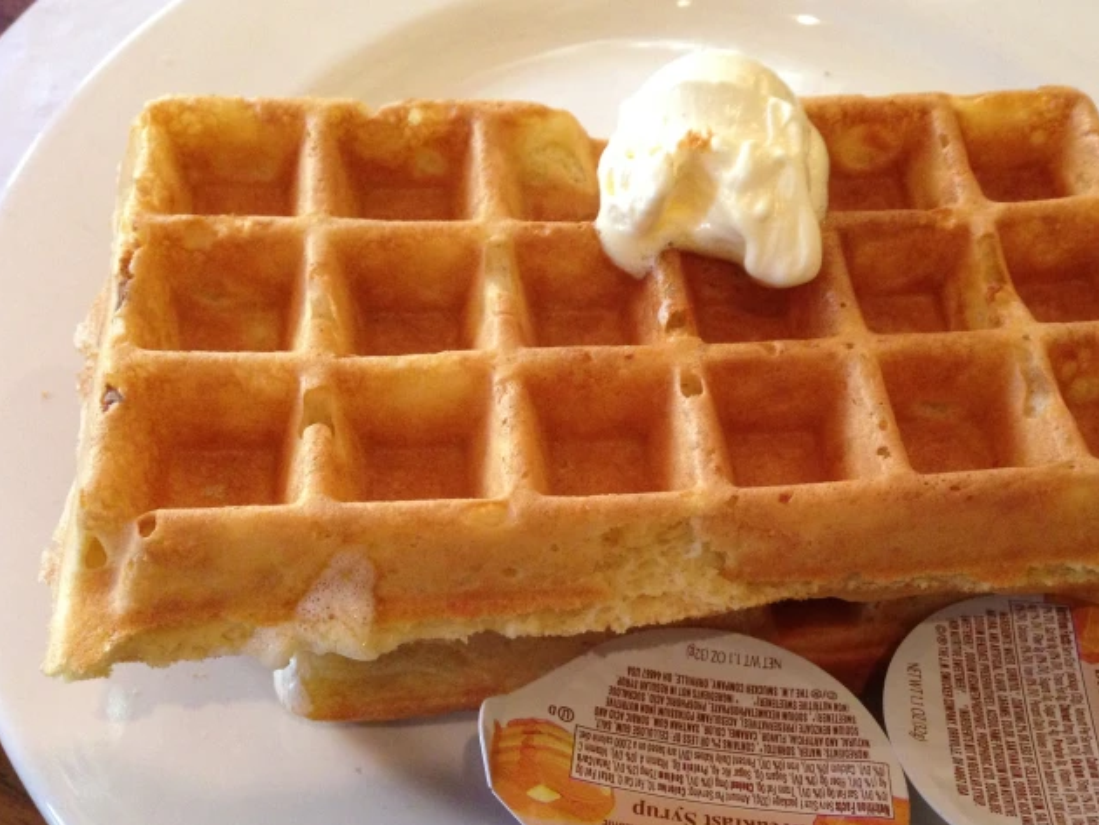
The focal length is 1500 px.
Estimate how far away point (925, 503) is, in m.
0.22
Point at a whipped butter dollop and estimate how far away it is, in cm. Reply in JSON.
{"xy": [716, 171], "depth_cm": 23.2}
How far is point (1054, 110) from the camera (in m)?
0.27
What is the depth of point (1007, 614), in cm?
23.6
